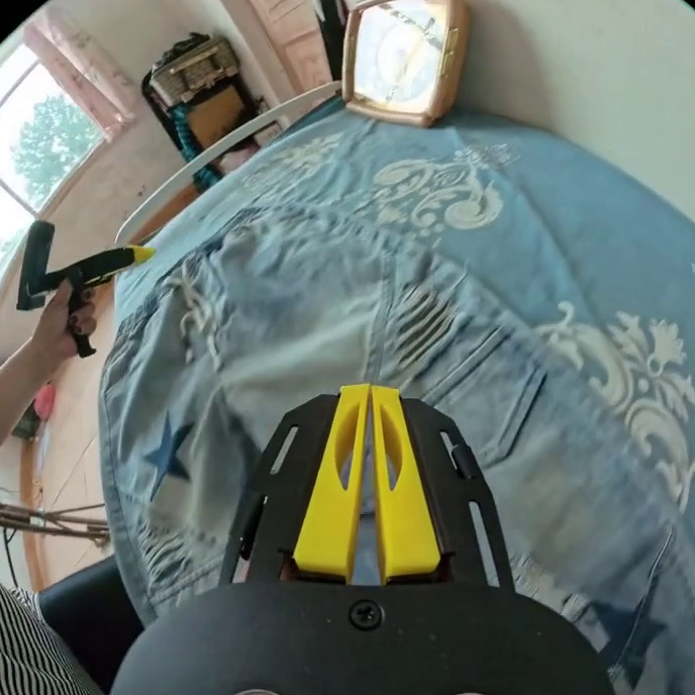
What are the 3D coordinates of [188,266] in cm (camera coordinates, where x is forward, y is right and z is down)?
(47.7, -29.1, -15.7)

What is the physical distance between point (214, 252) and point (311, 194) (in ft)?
0.725

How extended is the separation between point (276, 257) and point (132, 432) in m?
0.360

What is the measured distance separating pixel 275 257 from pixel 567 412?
0.419 m

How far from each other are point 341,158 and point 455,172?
27.4 cm

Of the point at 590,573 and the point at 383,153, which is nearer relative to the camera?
the point at 590,573

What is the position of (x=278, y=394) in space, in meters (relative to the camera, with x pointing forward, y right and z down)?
(0.290, -0.073, 0.047)

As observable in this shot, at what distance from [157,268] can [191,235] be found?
0.118m

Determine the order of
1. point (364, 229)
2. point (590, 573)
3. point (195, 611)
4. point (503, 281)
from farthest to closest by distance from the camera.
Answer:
1. point (364, 229)
2. point (503, 281)
3. point (590, 573)
4. point (195, 611)

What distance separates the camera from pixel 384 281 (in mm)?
351

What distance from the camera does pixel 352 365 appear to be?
297 millimetres

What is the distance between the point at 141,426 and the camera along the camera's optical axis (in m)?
0.378

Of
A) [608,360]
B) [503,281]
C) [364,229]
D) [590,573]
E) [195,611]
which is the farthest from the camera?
[364,229]

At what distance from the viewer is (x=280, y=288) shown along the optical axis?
1.259 ft

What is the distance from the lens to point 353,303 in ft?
1.117

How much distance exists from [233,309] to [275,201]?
12.62 inches

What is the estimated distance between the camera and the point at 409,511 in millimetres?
64

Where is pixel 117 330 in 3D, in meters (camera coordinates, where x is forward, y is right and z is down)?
(0.503, -0.491, -0.056)

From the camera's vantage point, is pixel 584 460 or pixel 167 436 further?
pixel 167 436

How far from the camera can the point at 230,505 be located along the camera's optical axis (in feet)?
0.903

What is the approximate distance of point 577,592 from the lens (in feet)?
0.433

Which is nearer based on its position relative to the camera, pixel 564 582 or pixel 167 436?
pixel 564 582

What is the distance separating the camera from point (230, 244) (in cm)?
44.6
